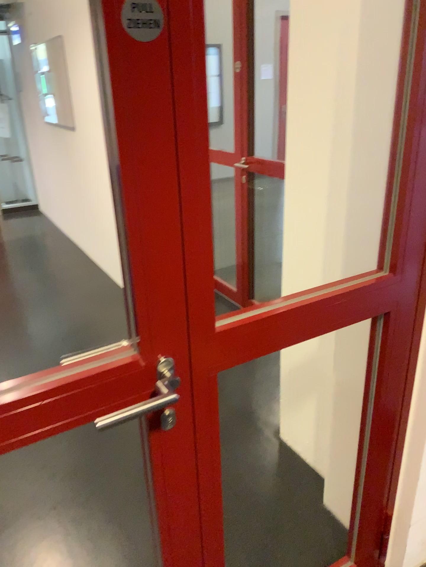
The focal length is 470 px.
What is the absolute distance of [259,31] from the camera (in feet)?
8.90

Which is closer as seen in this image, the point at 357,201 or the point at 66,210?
the point at 357,201

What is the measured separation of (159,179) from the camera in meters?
0.73

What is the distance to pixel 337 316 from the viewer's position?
1.04m

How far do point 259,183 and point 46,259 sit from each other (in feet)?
8.14

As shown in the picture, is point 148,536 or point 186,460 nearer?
point 186,460

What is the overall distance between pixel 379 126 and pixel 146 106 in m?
0.79

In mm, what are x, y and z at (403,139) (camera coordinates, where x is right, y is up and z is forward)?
(399, 287, 982)

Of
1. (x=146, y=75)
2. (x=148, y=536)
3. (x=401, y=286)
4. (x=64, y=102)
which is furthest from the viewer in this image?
(x=64, y=102)

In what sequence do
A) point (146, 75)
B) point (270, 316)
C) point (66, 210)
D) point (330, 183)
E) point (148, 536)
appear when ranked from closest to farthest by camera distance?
point (146, 75) → point (270, 316) → point (330, 183) → point (148, 536) → point (66, 210)

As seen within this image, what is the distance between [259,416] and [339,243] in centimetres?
120

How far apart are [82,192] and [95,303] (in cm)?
115

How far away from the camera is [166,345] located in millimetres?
839

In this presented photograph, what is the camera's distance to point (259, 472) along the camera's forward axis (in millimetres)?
2004

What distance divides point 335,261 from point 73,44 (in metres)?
3.35

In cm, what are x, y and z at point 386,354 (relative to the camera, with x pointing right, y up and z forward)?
(44, -20, 121)

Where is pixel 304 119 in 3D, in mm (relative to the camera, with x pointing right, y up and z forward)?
(299, 514, 1537)

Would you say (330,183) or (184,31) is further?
(330,183)

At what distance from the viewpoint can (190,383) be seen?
2.92 feet

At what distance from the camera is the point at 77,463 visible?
82.4 inches

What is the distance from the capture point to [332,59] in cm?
146

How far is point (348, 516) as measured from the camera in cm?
149

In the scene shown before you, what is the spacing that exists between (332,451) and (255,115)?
196 centimetres
